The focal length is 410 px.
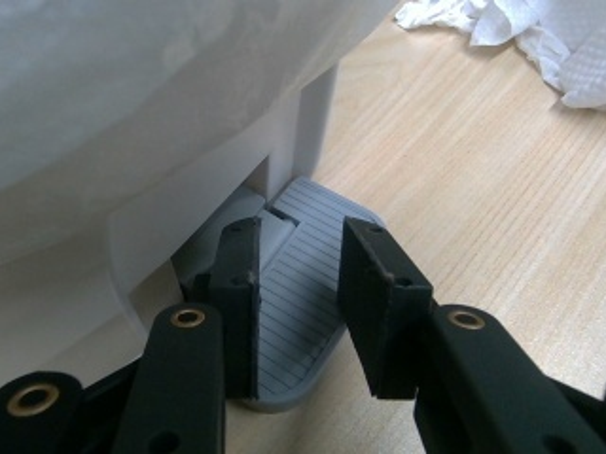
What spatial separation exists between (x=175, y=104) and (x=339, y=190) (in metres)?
0.118

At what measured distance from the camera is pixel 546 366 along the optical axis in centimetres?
11.8

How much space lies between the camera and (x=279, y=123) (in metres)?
0.095

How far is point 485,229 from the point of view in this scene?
0.145 metres

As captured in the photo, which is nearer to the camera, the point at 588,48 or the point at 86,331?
the point at 86,331

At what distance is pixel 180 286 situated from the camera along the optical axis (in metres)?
0.094

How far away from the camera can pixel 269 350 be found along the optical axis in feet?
0.302

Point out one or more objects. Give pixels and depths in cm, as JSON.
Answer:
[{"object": "ribbed grey pedal", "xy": [309, 284], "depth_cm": 10.2}]

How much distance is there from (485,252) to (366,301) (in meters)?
0.075

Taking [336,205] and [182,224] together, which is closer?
[182,224]

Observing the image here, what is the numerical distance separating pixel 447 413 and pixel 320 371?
0.124ft

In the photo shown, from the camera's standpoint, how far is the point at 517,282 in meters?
0.133

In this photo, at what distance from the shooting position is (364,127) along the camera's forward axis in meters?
0.174

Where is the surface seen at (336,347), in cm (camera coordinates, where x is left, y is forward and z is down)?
(-0.8, 10.1, 2.9)

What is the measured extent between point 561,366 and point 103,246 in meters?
0.122

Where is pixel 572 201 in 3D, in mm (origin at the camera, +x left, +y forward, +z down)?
(-96, 155, -9)

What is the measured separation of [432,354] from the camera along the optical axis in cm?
6.7

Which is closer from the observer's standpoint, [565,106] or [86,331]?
[86,331]
